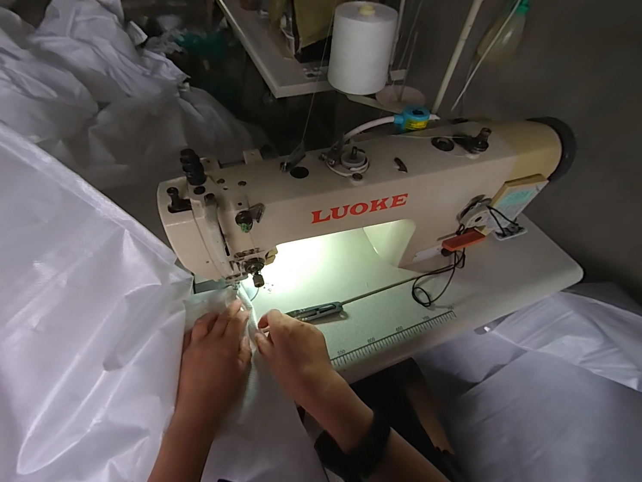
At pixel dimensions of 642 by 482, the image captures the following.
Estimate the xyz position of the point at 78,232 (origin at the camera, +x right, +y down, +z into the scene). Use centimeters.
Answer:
(-26.3, -1.0, 29.4)

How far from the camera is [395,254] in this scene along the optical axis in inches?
19.35

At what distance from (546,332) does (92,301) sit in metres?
0.811

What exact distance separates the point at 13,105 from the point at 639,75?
4.707 ft

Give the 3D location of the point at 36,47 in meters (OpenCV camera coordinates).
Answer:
(-0.780, -0.531, 0.742)

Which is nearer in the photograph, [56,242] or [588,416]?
[56,242]

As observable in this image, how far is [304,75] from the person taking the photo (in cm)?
100.3

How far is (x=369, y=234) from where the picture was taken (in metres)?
0.538

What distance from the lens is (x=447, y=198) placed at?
38.7 centimetres

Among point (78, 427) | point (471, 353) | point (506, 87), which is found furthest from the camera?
point (506, 87)

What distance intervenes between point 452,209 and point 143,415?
50.6 centimetres

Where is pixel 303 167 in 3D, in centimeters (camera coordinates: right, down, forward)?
(-2.1, -8.6, 31.4)

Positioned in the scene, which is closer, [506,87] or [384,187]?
[384,187]

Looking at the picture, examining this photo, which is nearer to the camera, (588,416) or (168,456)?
(168,456)

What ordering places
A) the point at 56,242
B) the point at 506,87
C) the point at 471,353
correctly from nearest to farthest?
the point at 56,242 → the point at 471,353 → the point at 506,87

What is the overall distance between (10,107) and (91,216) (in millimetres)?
612

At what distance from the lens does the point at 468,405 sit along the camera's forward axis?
0.601 metres

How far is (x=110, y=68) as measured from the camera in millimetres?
827

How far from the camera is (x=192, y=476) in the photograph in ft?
0.929

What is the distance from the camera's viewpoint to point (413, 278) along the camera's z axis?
0.493 metres

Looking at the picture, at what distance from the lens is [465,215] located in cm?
40.8

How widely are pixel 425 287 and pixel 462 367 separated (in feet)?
0.925

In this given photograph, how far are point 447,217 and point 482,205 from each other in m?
0.052
